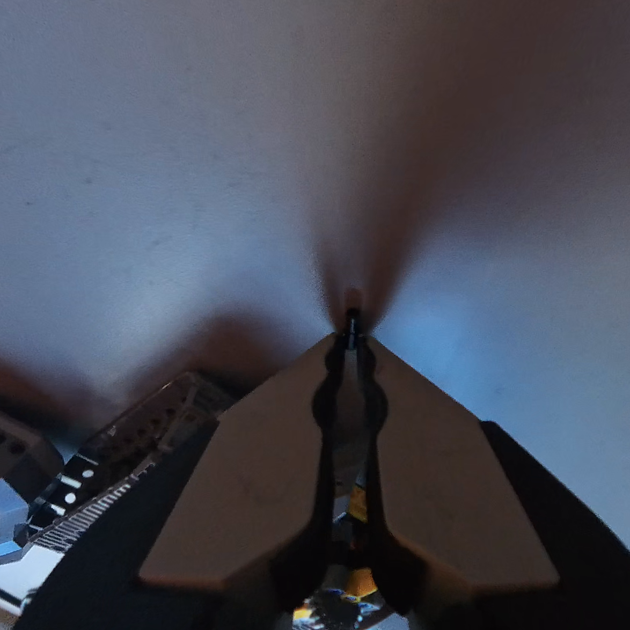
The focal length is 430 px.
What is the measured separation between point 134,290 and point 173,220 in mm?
33

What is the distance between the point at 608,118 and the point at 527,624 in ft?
0.36

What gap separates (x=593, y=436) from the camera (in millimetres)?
172

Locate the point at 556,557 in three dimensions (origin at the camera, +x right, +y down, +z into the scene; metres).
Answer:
(0.038, 0.038, 0.059)

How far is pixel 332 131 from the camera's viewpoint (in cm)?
11.6

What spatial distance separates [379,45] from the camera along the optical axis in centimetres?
10.5

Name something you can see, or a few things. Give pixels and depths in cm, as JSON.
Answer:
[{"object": "grey table", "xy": [563, 311], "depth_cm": 13.7}]

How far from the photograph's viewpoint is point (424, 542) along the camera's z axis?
0.06 metres

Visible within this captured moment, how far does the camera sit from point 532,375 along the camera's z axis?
15.6 centimetres

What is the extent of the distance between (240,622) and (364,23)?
0.380 feet

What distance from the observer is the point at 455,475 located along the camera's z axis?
0.249 ft

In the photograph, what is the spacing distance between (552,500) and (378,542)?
0.03 metres

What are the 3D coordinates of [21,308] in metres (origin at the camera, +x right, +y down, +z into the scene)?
(-0.104, 0.000, 0.168)

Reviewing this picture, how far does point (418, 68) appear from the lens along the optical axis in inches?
4.17

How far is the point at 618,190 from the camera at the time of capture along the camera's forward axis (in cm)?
11.4
